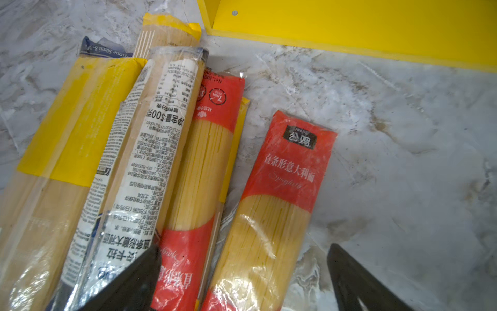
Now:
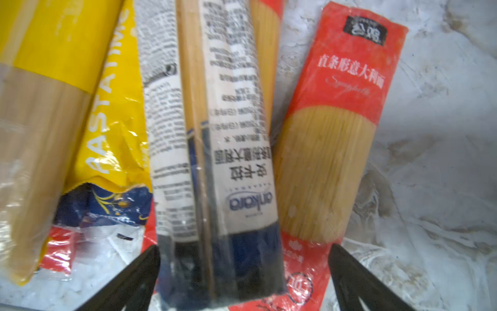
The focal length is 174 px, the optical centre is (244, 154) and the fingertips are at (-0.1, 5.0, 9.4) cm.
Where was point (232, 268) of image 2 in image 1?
out of view
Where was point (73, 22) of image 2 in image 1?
[91, 143]
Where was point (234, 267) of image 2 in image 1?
out of view
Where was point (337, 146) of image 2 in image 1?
[275, 229]
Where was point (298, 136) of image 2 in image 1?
[246, 218]
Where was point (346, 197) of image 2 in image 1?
[282, 274]
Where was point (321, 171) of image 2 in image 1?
[262, 251]
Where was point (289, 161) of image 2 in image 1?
[238, 240]
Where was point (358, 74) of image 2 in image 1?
[292, 172]
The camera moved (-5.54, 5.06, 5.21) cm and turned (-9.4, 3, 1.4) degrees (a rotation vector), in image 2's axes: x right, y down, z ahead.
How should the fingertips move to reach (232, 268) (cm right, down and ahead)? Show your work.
In image 1: out of view, so can't triangulate
Depth by eye ≈ 8.7 cm
Right of the camera ≈ -0.6 cm
Down from the camera ≈ 5.3 cm
Offset = (right, down, depth) - fingertips = (-0.6, 5.3, 8.7) - (-0.1, 5.0, 9.4) = (-0.5, 0.3, -0.7) cm
Between the fingers? yes
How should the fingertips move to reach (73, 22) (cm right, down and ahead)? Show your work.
In image 1: (91, 143)
Lens distortion: small, but non-square pixels can throw off triangulation
Depth by eye ≈ 12.2 cm
Right of the camera ≈ -12.0 cm
Down from the camera ≈ -8.7 cm
Offset = (right, down, depth) - fingertips = (-12.0, -8.7, 12.2) - (-0.1, 5.0, 9.4) = (-11.9, -13.7, 2.8) cm
Between the fingers? no
